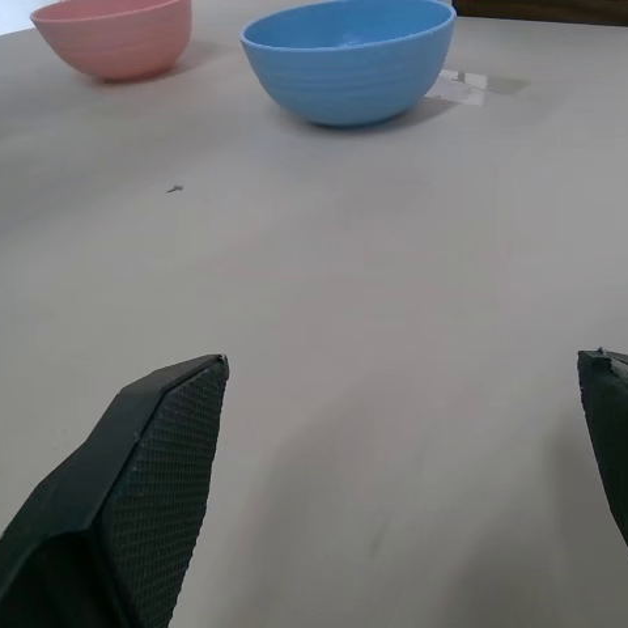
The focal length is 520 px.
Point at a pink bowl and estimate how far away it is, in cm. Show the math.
Pixel: (115, 39)
Endpoints: (45, 39), (189, 39)
Size in pixels = 189 − 45 = 144 px
Actual size ≈ 11.2 cm
Depth = focal length × actual size ÷ size in pixels = 520 × 11.2 ÷ 144 = 40.4 cm
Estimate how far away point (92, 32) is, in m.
0.392
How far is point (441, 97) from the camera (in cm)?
34.3
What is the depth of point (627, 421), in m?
0.081
